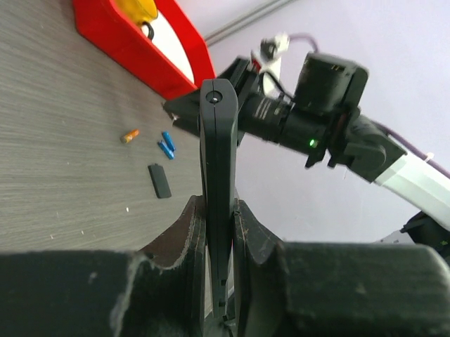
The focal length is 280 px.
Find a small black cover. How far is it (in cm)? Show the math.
Pixel: (157, 170)
Edge pixels: (154, 164), (164, 197)
Size in the image = √((164 - 154)² + (197 - 164)²) = 34 px
True size ≈ 5.7 cm
Distance = focal length · true size / size in the image = 280 · 5.7 / 34 = 46.9 cm
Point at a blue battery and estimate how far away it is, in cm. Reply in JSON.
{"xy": [166, 136], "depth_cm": 53.0}
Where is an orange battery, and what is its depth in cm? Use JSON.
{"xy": [131, 135], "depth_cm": 42.2}
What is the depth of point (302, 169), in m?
0.83
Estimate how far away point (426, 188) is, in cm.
35.7
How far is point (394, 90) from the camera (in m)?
0.76
